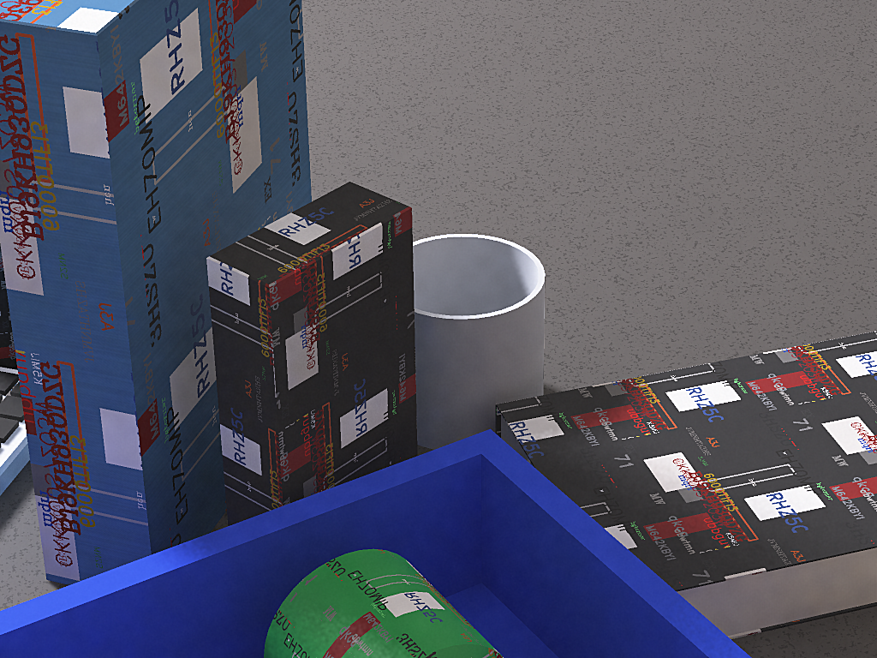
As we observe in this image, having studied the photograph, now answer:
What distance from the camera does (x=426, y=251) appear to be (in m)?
1.121

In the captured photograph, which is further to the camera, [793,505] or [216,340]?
[793,505]

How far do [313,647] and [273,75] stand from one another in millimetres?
285

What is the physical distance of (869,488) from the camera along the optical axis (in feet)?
3.301

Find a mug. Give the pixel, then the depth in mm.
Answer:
(479,345), 1063 mm

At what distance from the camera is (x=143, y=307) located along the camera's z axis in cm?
92.8

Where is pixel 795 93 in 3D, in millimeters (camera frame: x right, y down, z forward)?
(232, -153, 1431)

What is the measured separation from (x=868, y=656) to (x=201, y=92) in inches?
14.95

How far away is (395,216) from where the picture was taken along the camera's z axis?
94.0cm

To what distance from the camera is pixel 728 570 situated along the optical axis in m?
0.957

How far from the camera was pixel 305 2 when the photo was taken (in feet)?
5.134

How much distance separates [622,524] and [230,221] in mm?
224

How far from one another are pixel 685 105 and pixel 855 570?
509 mm

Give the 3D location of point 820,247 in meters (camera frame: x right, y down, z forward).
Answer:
(0.219, -0.047, 1.262)

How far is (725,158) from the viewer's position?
53.37 inches

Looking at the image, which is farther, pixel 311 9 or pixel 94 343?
pixel 311 9

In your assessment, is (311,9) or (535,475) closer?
(535,475)

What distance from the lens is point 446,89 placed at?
1443mm
